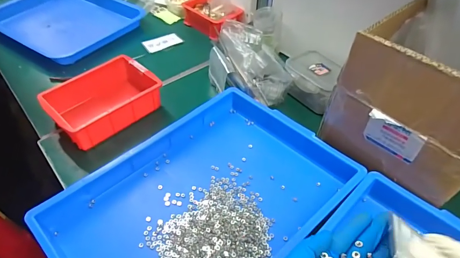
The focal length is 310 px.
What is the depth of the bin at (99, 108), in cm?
60.5
